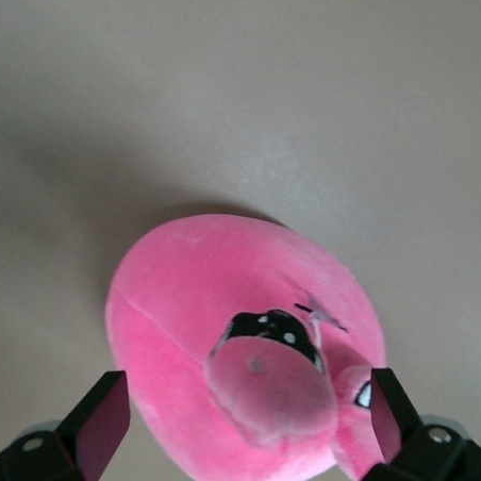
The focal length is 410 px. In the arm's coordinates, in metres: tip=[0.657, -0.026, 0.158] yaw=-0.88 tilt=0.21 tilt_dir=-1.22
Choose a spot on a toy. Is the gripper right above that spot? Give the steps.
Toy: pixel (247, 337)
Where the gripper would land: (250, 377)
Offset right in the image ≈ 0.000 m
Offset up in the image ≈ 0.014 m
Image right, in the arm's axes = (cos(yaw), sin(yaw)) = (cos(-0.88), sin(-0.88)) = (0.637, -0.771)
Image up, in the arm's axes = (-sin(yaw), cos(yaw)) = (0.771, 0.637)
Move = offset right × image right + offset up × image up = 0.000 × (0.637, -0.771) + 0.014 × (0.771, 0.637) = (0.011, 0.009) m
Target = tip + move = (0.657, -0.026) + (0.011, 0.009) = (0.668, -0.017) m
Length of the move = √(0.011² + 0.009²) = 0.014 m
Lined up (within 0.02 m)? 0.014 < 0.02, so yes
